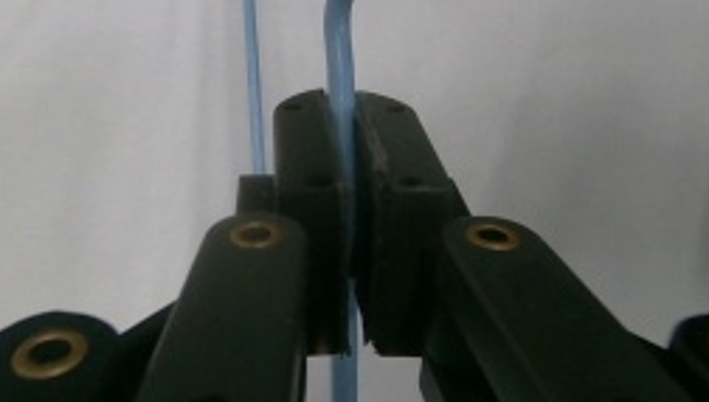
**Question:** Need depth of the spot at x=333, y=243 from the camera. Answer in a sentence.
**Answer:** The camera sees the spot at x=333, y=243 at a depth of 9.2 cm.

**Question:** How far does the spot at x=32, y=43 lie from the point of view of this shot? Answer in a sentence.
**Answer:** As far as I can tell, the spot at x=32, y=43 is 21.5 cm from the camera.

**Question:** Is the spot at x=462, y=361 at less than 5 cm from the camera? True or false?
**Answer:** false

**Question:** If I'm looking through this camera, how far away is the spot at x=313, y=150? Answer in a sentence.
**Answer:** The range from the camera to the spot at x=313, y=150 is 10.2 cm.

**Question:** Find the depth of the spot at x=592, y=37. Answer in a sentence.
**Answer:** Looking through the camera, the spot at x=592, y=37 is about 31.0 cm away.

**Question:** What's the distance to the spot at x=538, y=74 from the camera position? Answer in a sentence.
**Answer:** Along the camera's viewing axis, the spot at x=538, y=74 is 29.1 cm out.

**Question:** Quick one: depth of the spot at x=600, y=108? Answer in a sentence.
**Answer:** From where the picture was taken, the spot at x=600, y=108 is about 29.6 cm away.

